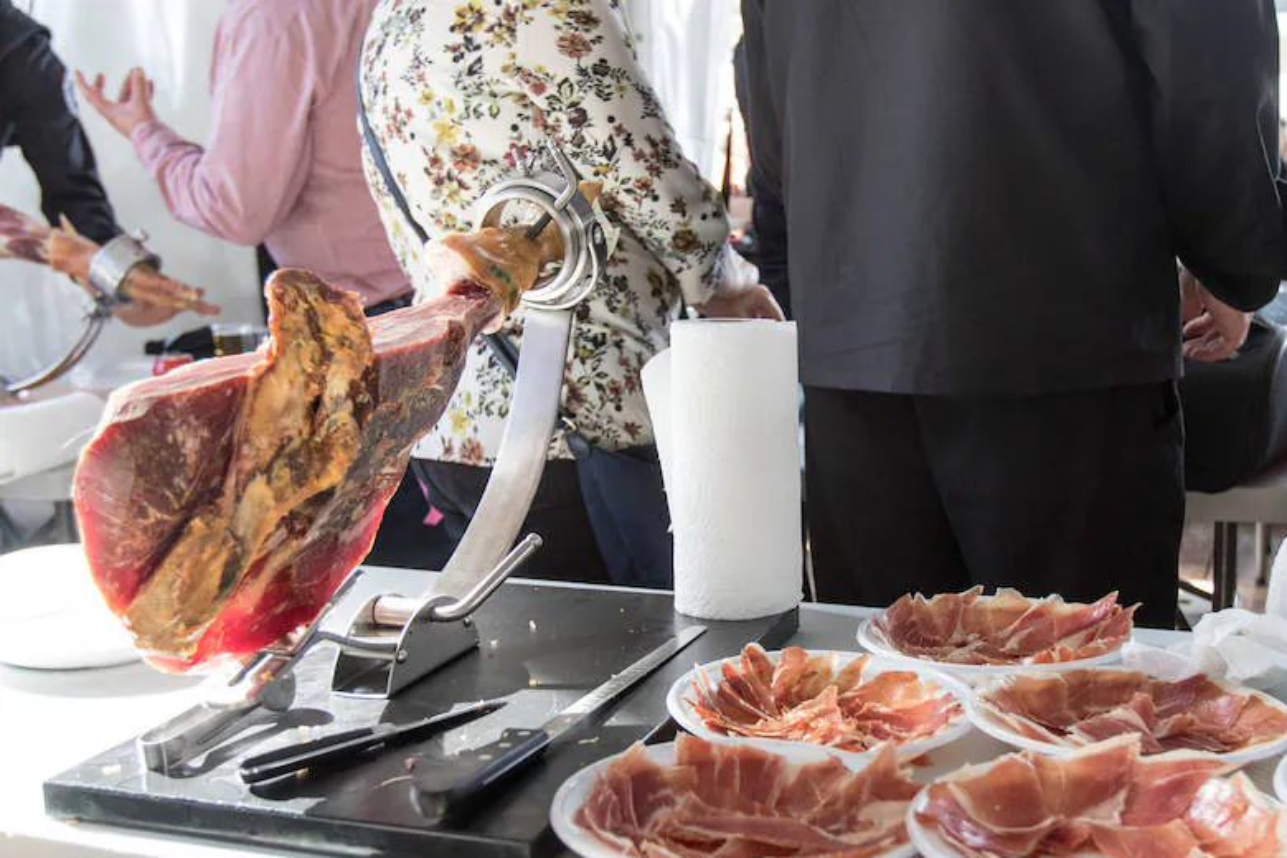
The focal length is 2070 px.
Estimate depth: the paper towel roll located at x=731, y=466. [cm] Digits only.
158.5
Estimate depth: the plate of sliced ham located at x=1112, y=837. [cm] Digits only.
113.4
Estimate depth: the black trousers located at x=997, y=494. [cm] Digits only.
198.6
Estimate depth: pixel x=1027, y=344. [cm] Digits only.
190.7
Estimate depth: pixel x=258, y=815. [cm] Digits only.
121.2
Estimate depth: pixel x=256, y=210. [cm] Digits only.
257.5
